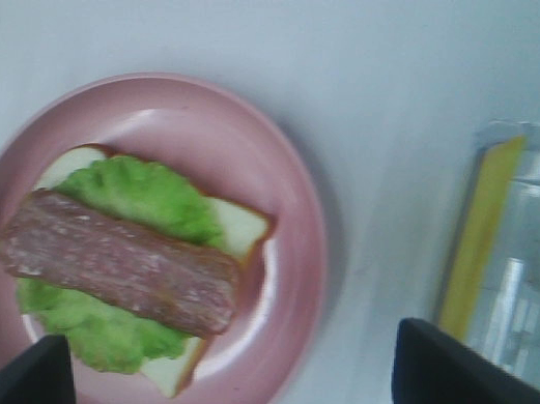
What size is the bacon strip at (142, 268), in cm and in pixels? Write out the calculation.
True size ≈ 13.4 cm
Opposite edges: (7, 224), (235, 299)
Size in the image = √((235 - 7)² + (299 - 224)²) = 240 px
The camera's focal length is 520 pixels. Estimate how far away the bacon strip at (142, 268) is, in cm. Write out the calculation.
Distance = focal length · true size / size in the image = 520 · 13.4 / 240 = 29.0 cm
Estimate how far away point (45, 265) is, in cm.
28.2
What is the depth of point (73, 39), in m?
0.323
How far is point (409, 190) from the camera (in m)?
0.283
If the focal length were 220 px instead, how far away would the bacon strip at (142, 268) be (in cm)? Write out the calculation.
Distance = focal length · true size / size in the image = 220 · 13.4 / 240 = 12.3 cm
